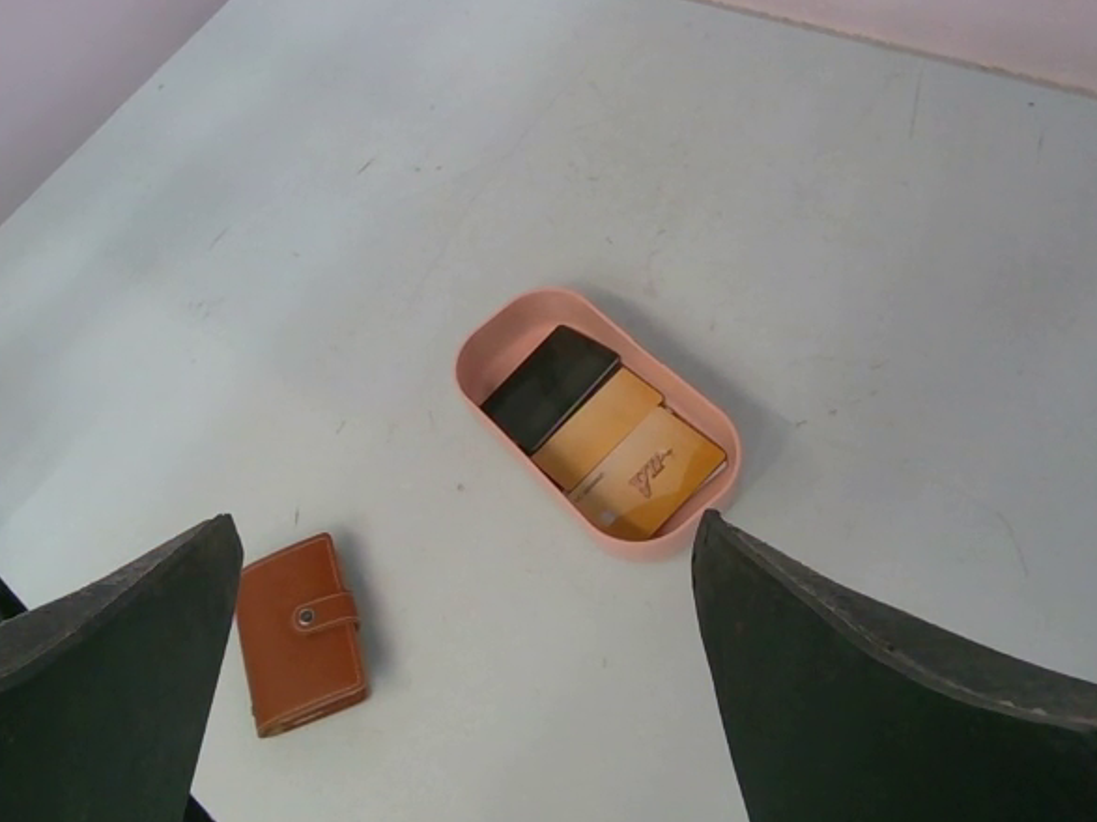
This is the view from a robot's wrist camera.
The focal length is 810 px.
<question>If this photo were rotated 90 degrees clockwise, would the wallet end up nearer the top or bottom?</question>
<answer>top</answer>
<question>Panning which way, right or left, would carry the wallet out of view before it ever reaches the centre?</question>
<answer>right</answer>
